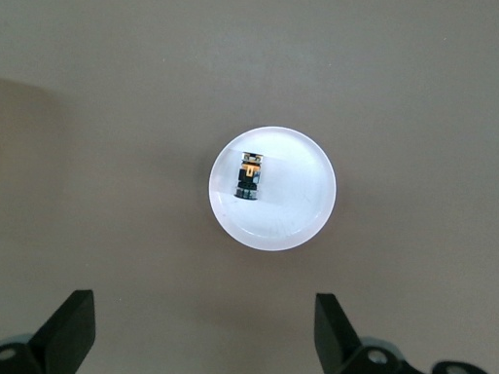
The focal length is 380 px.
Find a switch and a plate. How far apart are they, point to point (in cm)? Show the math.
Switch: pixel (250, 175), depth ≈ 54.0 cm
Plate: pixel (294, 212), depth ≈ 56.2 cm
Gap in the image plane ≈ 8.7 cm
Depth gap = 56.2 - 54.0 = 2.2 cm
Straight-line distance = sqrt(gap in the image plane^2 + depth gap^2) = sqrt(8.7^2 + 2.2^2) = 9.0 cm
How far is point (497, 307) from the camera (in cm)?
56.5
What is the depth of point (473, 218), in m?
0.549
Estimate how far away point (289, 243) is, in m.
0.566
